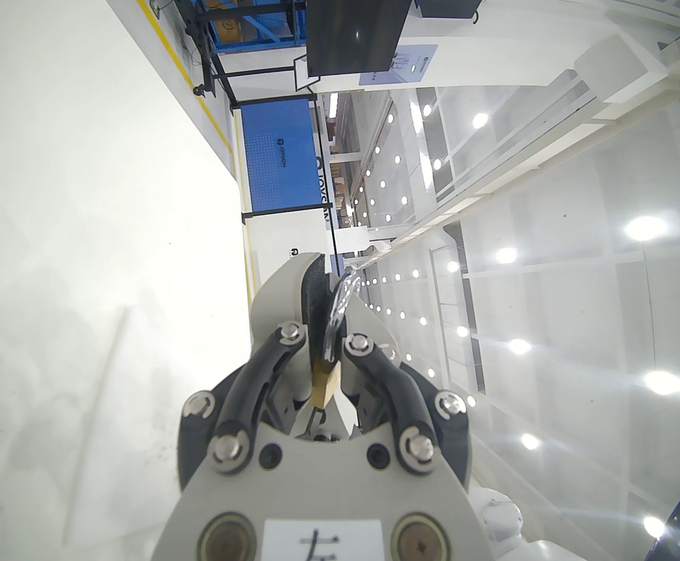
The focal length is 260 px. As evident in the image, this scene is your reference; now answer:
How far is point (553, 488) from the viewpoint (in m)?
4.103

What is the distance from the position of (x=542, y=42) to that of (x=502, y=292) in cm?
377.1

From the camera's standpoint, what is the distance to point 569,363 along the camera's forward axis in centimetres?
361.2

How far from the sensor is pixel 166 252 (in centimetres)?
34.1

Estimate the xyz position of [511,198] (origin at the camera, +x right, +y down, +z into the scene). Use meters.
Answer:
(3.159, -1.438, 4.303)

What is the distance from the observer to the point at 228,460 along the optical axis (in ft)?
0.239

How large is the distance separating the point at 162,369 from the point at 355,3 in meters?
2.433

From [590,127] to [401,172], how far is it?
443.3cm

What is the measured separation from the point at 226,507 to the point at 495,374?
648.6 cm

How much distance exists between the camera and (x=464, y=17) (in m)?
2.095

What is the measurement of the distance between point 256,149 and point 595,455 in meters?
6.147

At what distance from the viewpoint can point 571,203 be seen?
3.357 m

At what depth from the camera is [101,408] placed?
0.683ft

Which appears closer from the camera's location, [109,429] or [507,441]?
[109,429]

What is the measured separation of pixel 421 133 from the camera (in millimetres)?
5789

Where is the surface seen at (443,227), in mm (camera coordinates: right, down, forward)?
(2739, -1302, 6099)

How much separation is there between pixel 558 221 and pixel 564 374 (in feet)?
7.726

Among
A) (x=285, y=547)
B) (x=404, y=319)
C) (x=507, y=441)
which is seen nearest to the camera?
(x=285, y=547)

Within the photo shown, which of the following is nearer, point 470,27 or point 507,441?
point 470,27

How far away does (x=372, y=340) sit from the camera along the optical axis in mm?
116

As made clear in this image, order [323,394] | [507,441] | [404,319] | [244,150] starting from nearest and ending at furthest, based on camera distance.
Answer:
[323,394]
[244,150]
[507,441]
[404,319]

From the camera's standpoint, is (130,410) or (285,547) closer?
(285,547)

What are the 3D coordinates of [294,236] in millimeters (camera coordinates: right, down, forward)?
(-362, -452, 2597)
